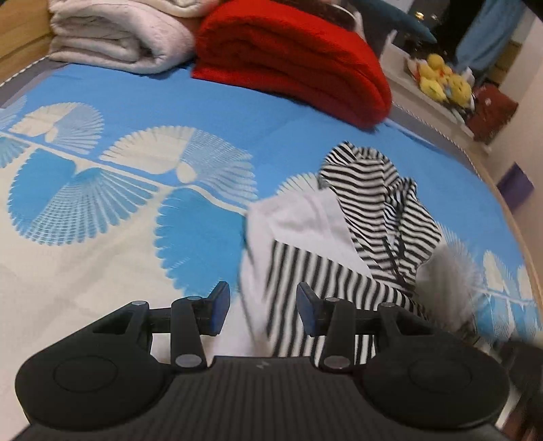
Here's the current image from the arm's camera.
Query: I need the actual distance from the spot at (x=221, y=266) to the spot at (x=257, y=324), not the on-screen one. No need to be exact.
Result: 0.08 m.
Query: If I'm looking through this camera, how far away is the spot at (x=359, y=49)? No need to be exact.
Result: 0.52 m.
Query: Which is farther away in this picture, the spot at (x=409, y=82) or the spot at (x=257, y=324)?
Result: The spot at (x=409, y=82).
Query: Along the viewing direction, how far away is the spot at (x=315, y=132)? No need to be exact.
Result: 0.57 m.
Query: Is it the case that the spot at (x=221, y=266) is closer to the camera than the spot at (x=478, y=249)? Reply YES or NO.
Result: YES.
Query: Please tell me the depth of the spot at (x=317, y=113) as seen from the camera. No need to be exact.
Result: 0.65 m.
